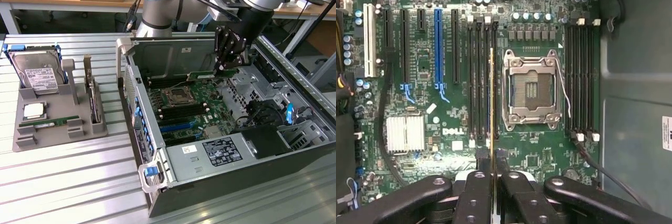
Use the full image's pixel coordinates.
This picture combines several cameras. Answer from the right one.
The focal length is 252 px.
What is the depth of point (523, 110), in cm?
31.5
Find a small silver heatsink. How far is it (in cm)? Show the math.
Position in the image: (406, 133)
Edges: (386, 133), (424, 132)
Size in pixels = √((424 − 386)² + (133 − 132)²) = 38 px
True size ≈ 4.6 cm
Depth = focal length × true size / size in pixels = 252 × 4.6 / 38 = 30.5 cm
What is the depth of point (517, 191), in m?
0.095
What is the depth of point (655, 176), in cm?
23.8
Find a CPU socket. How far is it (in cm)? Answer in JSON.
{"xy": [532, 89], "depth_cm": 31.8}
